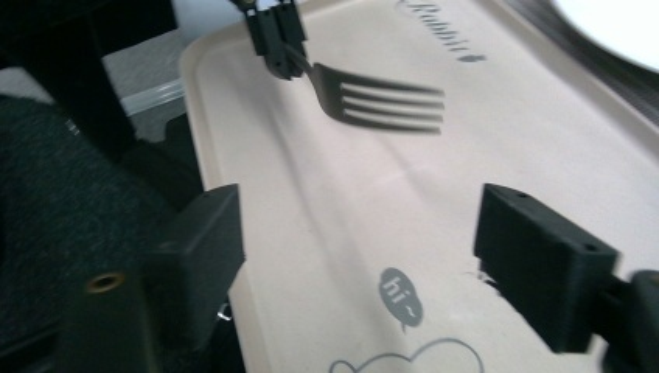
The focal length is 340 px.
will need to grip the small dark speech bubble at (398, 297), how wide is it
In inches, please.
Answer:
I'd say 0.7 inches.
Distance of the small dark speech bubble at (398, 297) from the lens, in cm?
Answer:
Looks like 18.1 centimetres.
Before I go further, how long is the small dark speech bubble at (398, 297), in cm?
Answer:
I'd put the small dark speech bubble at (398, 297) at 3.1 centimetres.
